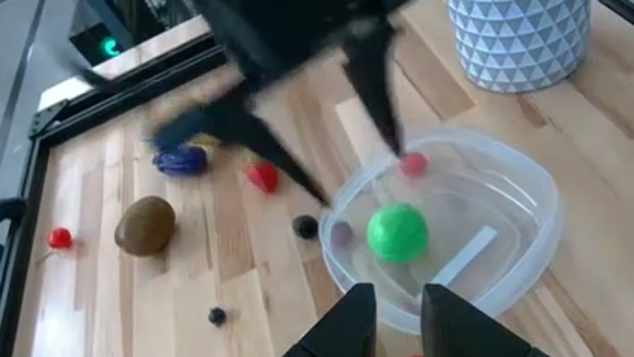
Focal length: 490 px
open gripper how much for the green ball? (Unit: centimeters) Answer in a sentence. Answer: The real width of the green ball is roughly 4.7 centimetres.
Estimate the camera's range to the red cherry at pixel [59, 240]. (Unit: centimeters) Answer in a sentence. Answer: The camera is separated from the red cherry at pixel [59, 240] by 55.5 centimetres.
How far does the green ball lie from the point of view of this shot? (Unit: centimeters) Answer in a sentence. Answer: Seen from the camera, the green ball lies at a depth of 38.7 centimetres.
